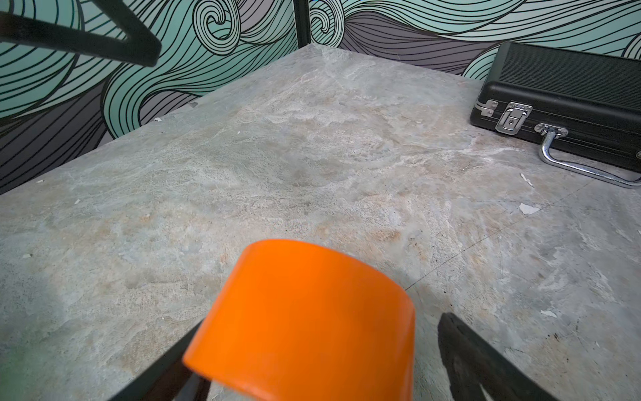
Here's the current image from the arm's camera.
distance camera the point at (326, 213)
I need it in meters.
0.260 meters
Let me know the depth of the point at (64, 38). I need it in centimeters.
10.8 centimeters
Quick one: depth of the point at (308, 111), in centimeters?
40.3 centimeters
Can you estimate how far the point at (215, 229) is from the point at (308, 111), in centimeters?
25.0 centimeters
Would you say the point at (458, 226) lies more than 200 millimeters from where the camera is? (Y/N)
Y
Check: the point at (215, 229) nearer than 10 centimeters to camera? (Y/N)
N
